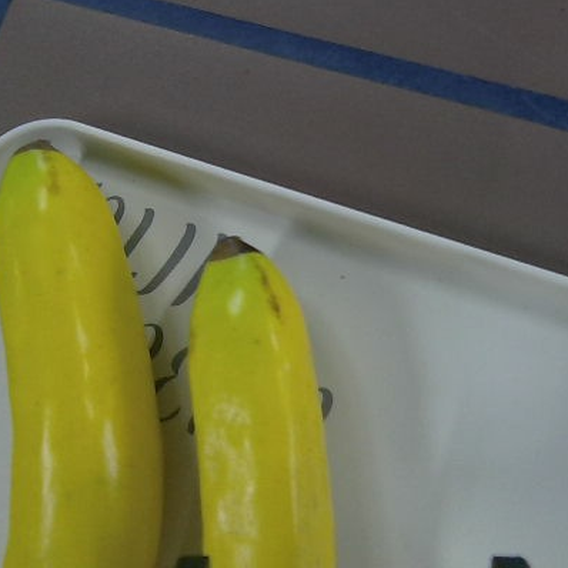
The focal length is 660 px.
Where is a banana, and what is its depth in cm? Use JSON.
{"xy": [86, 438], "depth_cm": 18.6}
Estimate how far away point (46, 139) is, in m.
0.238
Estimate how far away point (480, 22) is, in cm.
22.1
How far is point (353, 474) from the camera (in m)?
0.202
